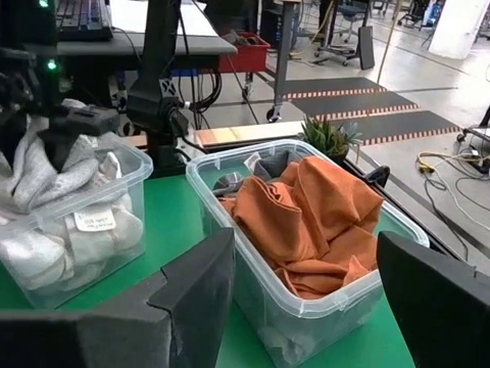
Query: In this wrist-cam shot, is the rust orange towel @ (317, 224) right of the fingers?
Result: Yes
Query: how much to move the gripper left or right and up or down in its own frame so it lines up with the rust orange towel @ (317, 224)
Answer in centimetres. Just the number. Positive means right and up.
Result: 3.5, -12.1
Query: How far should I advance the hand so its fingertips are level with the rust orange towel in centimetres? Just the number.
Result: 24.5
